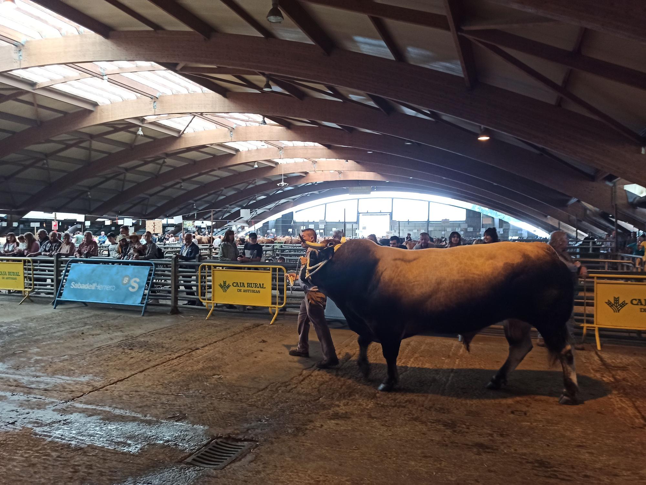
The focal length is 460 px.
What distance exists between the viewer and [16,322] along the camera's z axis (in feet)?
30.9

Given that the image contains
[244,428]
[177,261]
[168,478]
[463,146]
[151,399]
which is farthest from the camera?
[463,146]

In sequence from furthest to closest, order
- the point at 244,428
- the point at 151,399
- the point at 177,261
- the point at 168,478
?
the point at 177,261 > the point at 151,399 > the point at 244,428 > the point at 168,478

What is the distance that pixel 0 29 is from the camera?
15164mm

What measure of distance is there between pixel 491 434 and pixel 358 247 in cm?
254

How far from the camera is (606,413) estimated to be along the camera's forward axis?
4.71m

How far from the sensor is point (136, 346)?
756 cm

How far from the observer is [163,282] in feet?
36.2

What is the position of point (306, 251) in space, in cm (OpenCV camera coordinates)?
(-22, 13, 626)

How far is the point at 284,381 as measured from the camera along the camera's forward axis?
579cm

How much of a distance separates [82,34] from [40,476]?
51.2ft

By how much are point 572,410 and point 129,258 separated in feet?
34.1

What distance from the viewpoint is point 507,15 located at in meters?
8.40

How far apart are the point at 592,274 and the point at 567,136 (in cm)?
493

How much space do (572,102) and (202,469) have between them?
10.5 meters

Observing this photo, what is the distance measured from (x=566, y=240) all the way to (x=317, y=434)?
196 inches

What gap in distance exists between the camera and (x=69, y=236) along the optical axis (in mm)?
13258

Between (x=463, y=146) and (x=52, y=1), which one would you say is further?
(x=463, y=146)

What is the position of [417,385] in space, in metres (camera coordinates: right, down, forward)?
(1.16, 1.76, 5.65)

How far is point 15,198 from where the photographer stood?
33.1 metres

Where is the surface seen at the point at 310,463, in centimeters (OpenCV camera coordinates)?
(-10, 177, 366)

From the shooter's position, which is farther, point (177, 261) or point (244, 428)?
point (177, 261)

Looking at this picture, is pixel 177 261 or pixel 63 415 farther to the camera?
pixel 177 261
